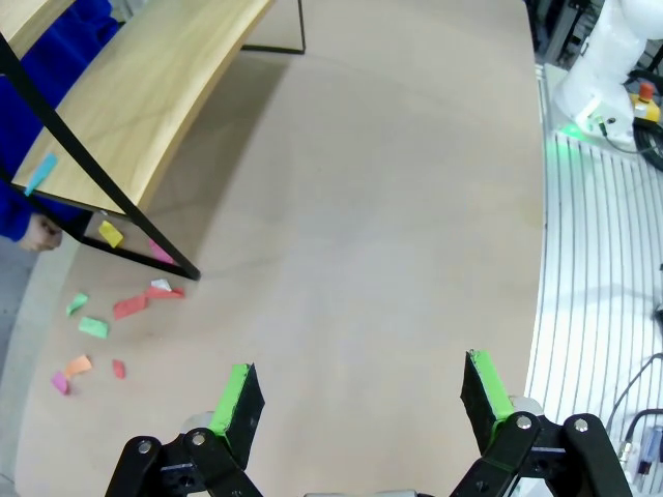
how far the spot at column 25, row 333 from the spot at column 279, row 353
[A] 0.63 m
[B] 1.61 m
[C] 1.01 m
[B] 1.61 m
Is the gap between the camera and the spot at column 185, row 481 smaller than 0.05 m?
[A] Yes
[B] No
[B] No
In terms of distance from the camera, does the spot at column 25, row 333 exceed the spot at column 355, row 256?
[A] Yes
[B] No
[A] Yes
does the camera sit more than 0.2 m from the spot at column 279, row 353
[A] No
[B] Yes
[B] Yes
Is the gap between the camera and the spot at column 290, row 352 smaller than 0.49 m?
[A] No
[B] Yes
[B] Yes
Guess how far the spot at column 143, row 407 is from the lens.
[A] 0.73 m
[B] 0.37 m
[B] 0.37 m
